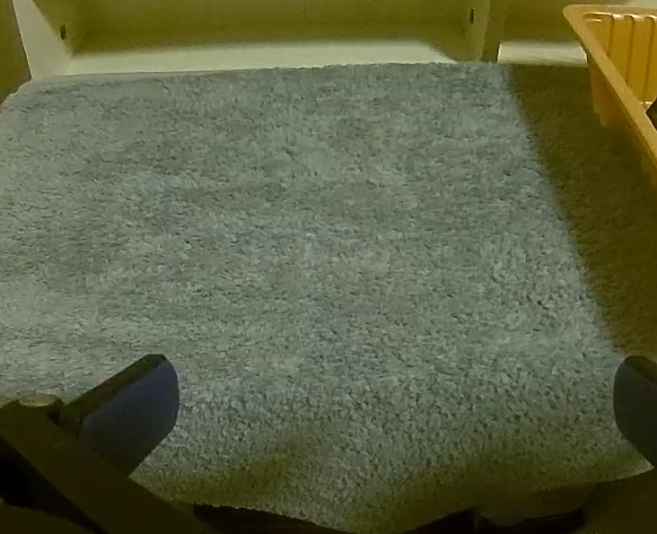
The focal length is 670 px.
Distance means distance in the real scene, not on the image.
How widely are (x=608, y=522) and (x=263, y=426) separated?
0.222 m

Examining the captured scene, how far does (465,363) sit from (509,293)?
0.156 feet

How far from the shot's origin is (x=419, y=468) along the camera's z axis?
25.9cm

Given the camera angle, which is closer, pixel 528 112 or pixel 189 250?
pixel 189 250

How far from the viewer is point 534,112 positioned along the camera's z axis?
1.382 feet

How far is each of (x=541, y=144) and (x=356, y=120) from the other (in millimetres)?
118

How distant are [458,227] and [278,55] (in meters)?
0.227

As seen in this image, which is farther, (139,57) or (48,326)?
(139,57)

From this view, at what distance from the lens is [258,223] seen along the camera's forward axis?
14.00 inches

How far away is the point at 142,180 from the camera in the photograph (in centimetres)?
38.3

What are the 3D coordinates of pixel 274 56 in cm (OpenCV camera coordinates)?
(-4.3, -16.0, 49.3)

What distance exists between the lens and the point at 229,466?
0.263 meters

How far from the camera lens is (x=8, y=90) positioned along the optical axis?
578mm

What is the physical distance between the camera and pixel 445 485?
254mm

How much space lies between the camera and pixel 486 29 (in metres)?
0.444

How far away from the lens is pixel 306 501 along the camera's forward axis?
0.252 m

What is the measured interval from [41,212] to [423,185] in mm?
223

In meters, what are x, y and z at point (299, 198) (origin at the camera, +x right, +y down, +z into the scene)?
(-0.016, -0.037, 0.369)

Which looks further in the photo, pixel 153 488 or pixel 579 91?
pixel 579 91

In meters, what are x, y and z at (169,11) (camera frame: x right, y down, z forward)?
(-0.136, -0.208, 0.518)

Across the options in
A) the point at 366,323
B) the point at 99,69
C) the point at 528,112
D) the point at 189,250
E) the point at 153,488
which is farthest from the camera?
the point at 99,69

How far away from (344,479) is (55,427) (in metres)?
0.185

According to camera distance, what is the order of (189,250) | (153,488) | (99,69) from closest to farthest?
1. (153,488)
2. (189,250)
3. (99,69)
